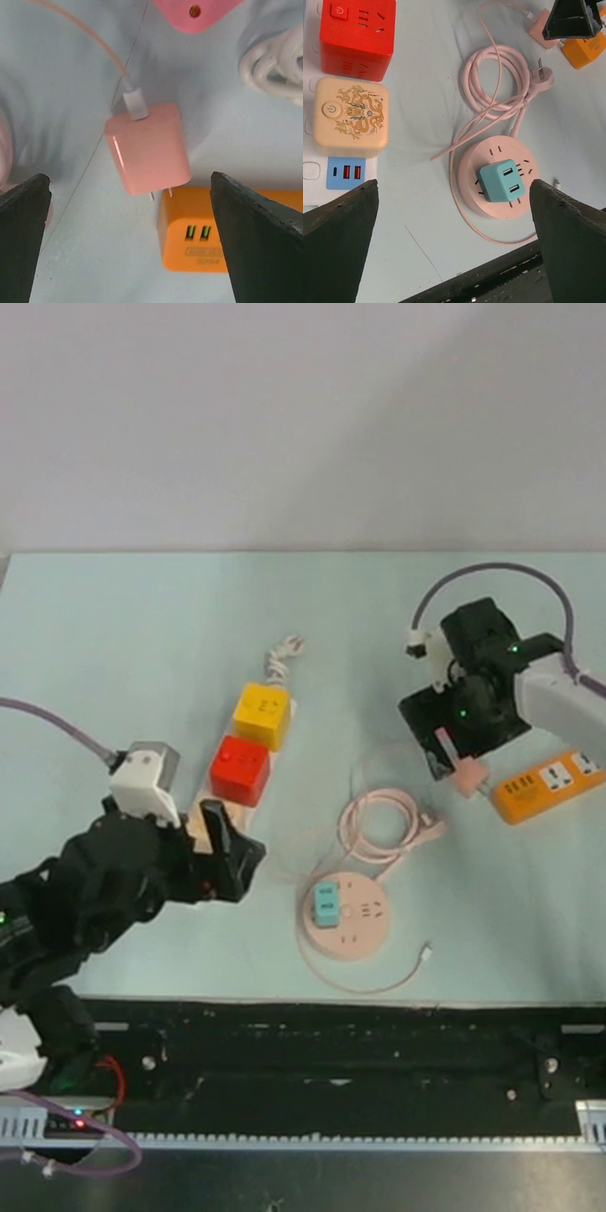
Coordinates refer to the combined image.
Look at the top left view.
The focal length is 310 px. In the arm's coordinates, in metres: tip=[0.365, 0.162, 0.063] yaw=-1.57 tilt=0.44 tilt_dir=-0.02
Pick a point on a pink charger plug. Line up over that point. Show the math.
Pink charger plug: at (148, 147)
Spot straight below the gripper: (129, 153)
Gap right in the image ≈ 0.011 m
Gap up in the image ≈ 0.003 m
Image right, in the arm's axes = (cos(yaw), sin(yaw)) = (cos(-1.57), sin(-1.57)) = (0.001, -1.000)
Image up, in the arm's axes = (-sin(yaw), cos(yaw)) = (1.000, 0.001)
Move = gap right * image right + gap up * image up = 0.011 * (0.001, -1.000) + 0.003 * (1.000, 0.001) = (0.003, -0.011) m
Target = tip + move = (0.365, 0.162) + (0.003, -0.011) = (0.368, 0.151) m
Distance to move = sqrt(0.003^2 + (-0.011)^2) = 0.011 m
Lined up before the move (within 0.02 m)? 0.011 < 0.02, so yes
